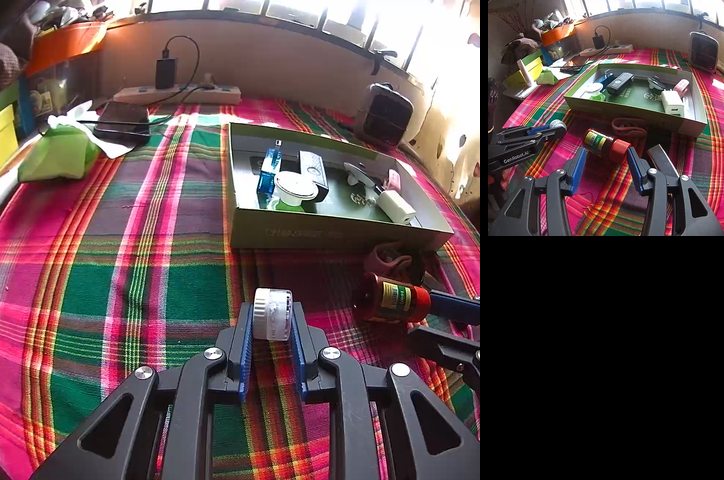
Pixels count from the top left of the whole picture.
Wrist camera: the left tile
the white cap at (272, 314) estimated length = 2.6 centimeters
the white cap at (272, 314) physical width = 1.9 centimeters
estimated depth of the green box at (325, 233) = 15.6 centimeters
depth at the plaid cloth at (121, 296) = 11.5 centimeters
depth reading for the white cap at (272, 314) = 10.5 centimeters
